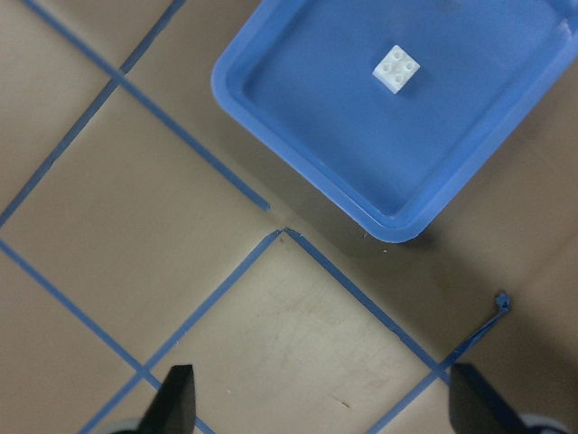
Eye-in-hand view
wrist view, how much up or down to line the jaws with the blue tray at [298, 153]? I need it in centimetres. up 9 cm
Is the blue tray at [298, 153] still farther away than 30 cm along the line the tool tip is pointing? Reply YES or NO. NO
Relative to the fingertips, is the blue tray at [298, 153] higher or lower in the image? higher
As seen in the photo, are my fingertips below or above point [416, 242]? below
